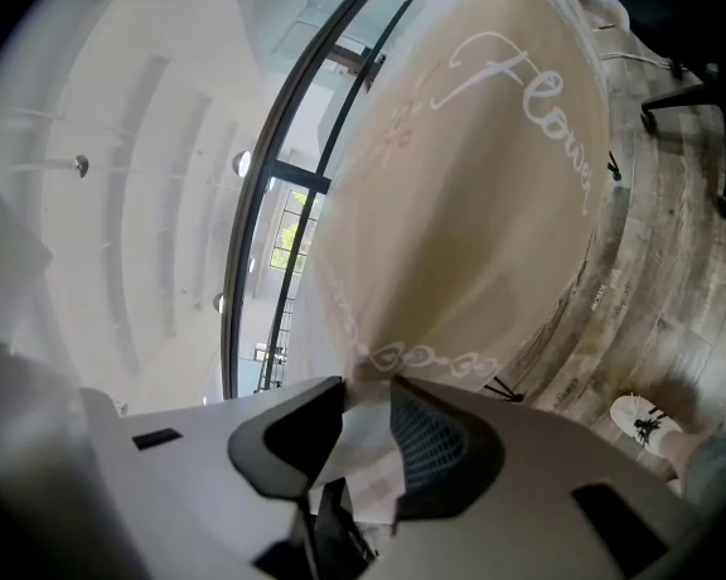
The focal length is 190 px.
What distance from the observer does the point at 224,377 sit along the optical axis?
78.6 centimetres

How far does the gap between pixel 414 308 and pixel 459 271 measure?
2.9 centimetres

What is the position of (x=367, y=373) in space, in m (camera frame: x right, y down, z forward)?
(0.002, 0.043, 0.093)

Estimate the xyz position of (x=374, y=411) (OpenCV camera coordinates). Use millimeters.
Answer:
(7, 69, 98)

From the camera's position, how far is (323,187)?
0.605m

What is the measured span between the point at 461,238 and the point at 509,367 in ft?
2.509

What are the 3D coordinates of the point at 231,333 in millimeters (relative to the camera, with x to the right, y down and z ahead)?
(-562, 188, 712)

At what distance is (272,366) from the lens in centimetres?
90.0

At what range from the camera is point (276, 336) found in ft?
2.712

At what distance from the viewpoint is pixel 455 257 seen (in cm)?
8.6

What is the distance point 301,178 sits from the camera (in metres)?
0.578

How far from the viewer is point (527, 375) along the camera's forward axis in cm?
50.6

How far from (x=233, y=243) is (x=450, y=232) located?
28.17 inches

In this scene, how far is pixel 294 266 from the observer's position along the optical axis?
2.410 feet

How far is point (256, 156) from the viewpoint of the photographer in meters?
0.497
